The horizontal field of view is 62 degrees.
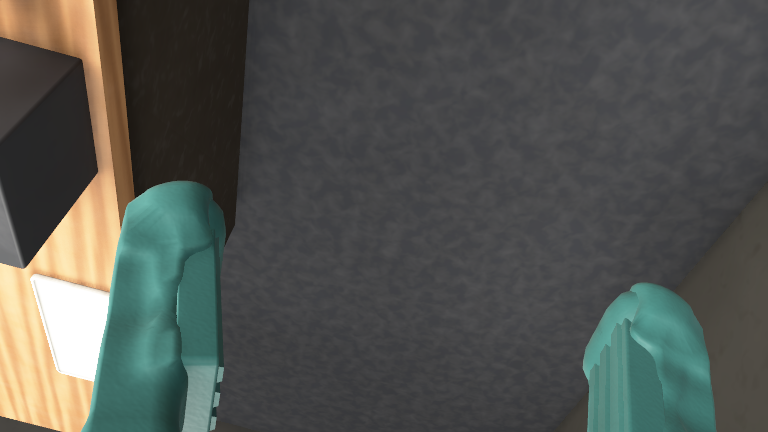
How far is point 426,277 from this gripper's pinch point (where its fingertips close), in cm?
198.0

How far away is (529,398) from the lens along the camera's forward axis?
247.0 cm

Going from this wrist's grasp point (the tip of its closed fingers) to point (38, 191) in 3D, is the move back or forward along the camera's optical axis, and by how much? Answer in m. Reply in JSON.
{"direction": "forward", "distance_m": 0.602}

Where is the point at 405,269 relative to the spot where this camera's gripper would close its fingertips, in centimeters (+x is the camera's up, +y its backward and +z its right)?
(-16.0, -195.7, 6.4)

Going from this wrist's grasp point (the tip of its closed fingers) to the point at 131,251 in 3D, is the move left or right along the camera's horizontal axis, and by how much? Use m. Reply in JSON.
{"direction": "left", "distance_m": 0.044}

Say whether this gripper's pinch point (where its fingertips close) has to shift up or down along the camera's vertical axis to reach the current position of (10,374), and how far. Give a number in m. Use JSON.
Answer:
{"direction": "down", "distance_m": 0.312}

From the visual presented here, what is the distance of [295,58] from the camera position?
1608 millimetres

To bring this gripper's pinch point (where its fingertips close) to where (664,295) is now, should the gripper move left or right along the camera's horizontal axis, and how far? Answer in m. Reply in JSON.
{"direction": "right", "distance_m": 0.043}

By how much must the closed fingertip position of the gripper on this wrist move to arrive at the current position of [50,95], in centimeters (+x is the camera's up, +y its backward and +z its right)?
(14.2, -57.3, -36.5)

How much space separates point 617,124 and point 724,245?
0.49m

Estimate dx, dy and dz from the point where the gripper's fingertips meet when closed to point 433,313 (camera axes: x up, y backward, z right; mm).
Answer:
(-322, -2088, 164)

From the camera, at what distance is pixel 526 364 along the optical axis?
232.4 cm

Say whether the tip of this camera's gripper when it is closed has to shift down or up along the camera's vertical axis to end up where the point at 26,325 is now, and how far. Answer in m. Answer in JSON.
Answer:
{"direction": "down", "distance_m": 0.188}

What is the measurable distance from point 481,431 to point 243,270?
1236mm

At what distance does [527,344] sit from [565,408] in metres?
0.42

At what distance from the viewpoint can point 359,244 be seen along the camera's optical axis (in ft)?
6.67

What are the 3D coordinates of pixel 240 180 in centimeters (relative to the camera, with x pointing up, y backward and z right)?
(10.6, -192.6, -42.8)

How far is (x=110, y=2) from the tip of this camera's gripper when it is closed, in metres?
0.73

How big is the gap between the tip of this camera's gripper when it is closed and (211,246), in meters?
0.04

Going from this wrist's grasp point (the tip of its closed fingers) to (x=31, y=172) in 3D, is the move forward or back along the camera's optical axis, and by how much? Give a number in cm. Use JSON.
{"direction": "forward", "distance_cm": 57.6}
